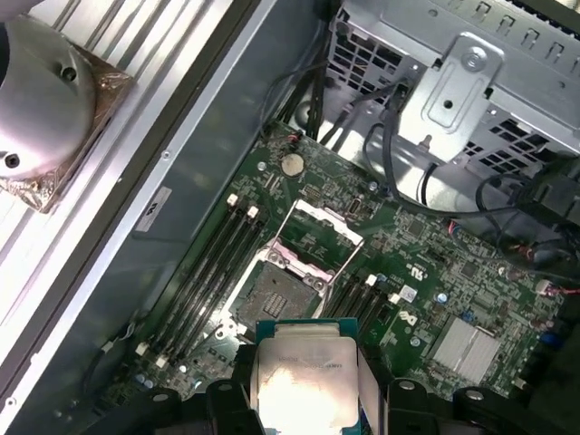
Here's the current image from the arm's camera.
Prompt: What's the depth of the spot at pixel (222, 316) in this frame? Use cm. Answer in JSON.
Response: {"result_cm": 31.4}

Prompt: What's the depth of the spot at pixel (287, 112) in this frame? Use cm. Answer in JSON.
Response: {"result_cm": 34.0}

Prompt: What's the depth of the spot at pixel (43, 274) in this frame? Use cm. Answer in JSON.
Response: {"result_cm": 34.6}

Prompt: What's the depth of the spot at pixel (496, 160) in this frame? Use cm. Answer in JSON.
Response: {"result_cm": 30.8}

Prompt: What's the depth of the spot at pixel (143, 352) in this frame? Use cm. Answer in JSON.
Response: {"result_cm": 29.8}

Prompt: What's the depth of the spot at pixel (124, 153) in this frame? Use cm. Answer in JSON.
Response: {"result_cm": 35.3}

